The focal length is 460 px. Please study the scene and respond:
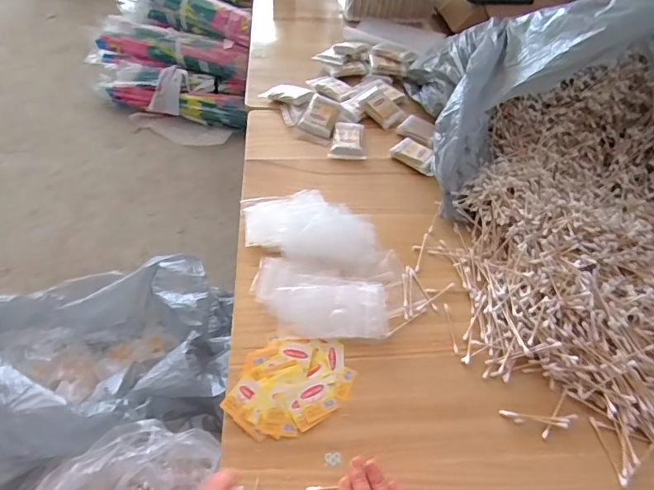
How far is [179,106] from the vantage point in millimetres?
1498

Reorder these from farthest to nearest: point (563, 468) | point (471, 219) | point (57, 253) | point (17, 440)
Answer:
point (57, 253) > point (17, 440) > point (471, 219) > point (563, 468)

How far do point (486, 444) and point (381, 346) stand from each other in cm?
14.9

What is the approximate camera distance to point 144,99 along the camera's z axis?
1.479 meters

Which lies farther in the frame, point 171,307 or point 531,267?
point 171,307

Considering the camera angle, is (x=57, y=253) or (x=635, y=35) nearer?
(x=635, y=35)

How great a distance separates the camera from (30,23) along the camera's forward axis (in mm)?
1855

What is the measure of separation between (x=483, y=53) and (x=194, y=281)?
67.7 centimetres

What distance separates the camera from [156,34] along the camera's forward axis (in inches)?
60.26

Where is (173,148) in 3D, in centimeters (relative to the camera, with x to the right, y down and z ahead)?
(-48.8, -30.9, 146.3)

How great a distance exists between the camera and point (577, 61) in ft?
2.239

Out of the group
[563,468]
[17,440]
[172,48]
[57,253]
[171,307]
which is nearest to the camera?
[563,468]

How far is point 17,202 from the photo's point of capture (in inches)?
50.94

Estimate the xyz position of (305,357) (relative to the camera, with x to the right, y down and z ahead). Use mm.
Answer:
(-25, 129, 525)

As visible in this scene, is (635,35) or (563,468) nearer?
(563,468)

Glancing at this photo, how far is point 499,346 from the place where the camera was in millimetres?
533

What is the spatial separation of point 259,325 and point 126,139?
1.180 metres

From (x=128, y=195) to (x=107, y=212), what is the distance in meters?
0.081

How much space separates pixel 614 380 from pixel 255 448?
384 millimetres

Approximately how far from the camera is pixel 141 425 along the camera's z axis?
0.760 meters

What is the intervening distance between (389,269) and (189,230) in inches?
31.27

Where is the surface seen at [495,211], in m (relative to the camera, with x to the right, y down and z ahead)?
(0.230, -0.046, 0.627)

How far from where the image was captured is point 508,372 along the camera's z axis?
51.7 centimetres
